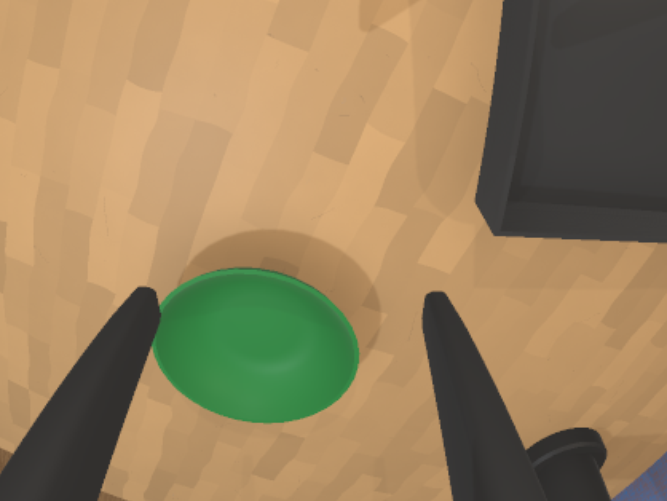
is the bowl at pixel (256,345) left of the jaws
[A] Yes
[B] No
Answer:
[A]
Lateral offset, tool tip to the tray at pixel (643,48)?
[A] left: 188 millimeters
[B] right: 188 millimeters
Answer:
[B]
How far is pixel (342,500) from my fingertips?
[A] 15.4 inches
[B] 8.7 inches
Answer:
[A]
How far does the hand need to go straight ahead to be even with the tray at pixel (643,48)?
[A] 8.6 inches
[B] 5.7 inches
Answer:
[B]
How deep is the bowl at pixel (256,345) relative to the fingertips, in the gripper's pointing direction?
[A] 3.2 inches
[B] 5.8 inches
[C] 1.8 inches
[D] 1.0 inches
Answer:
[B]
